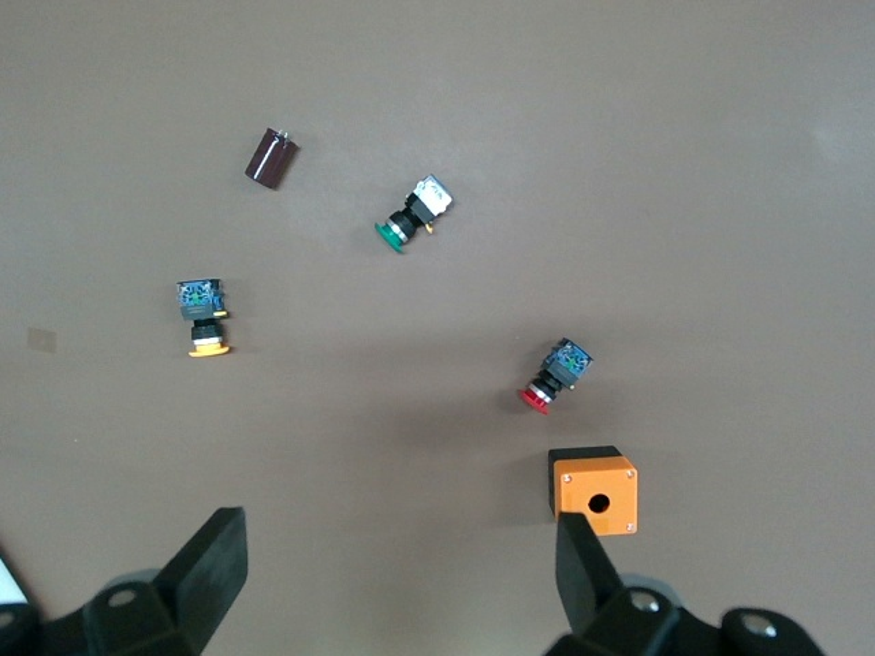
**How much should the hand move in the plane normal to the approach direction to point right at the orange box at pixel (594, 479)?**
16.8 cm right, then 13.2 cm down

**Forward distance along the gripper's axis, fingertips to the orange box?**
approx. 35.2 cm

